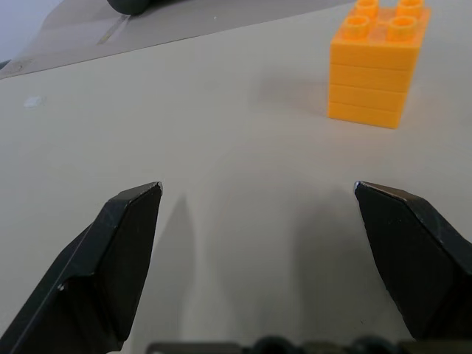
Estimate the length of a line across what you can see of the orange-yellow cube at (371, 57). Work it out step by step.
Real span ≈ 3.3 cm
Edge pixels: (330, 46), (413, 69)
Span in pixels = √((413 - 330)² + (69 - 46)²) = 86 px
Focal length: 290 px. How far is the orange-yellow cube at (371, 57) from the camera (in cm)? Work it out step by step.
Distance = focal length · real span / span in pixels = 290 · 3.3 / 86 = 11.1 cm
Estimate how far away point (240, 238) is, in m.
0.110
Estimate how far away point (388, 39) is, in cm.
11.0
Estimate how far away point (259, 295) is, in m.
0.095
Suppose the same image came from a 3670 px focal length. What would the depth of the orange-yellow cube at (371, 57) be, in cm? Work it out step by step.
Distance = focal length · real span / span in pixels = 3670 · 3.3 / 86 = 140.8 cm
